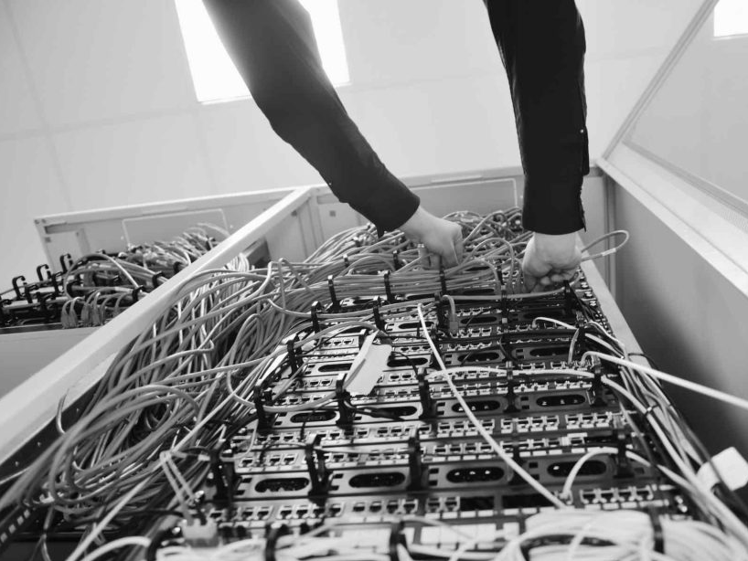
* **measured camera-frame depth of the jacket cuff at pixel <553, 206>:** 1.45 meters
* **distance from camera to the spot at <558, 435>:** 1.11 meters
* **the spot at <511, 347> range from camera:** 1.37 meters
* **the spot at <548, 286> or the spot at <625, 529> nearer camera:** The spot at <625, 529>
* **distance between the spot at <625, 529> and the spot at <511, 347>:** 0.53 meters
